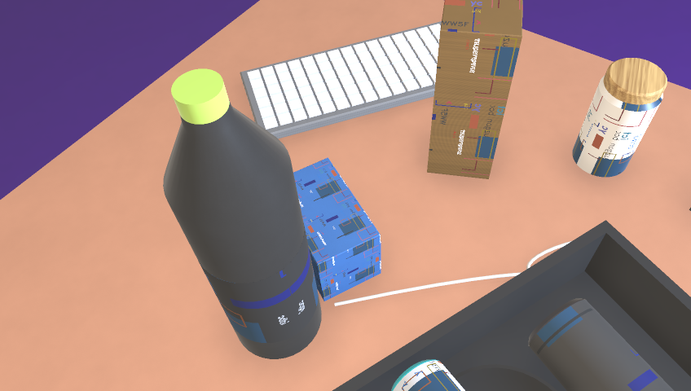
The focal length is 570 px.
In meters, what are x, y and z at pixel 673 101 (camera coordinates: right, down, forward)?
(0.416, -0.119, 0.724)

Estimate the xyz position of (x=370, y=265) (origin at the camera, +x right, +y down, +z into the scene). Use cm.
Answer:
(2.5, 7.0, 57.4)

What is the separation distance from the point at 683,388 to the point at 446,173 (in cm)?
31.4

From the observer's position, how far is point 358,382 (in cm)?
45.7

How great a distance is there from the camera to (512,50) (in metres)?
0.52

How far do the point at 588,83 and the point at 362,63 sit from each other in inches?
11.83

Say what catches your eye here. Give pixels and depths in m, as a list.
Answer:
- keyboard (344, 81): 0.754 m
- box (473, 84): 0.556 m
- jar (618, 116): 0.578 m

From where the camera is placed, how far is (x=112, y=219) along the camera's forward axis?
0.66m

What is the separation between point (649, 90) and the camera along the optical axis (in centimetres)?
55.5

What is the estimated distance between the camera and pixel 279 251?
41.3 centimetres

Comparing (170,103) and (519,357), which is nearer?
(519,357)

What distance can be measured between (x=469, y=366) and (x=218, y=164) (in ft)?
1.06

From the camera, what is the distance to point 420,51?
2.566 ft

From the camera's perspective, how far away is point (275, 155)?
0.38 metres

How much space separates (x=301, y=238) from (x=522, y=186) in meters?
0.32

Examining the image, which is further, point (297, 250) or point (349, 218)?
point (349, 218)

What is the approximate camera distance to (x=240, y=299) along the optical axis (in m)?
0.45
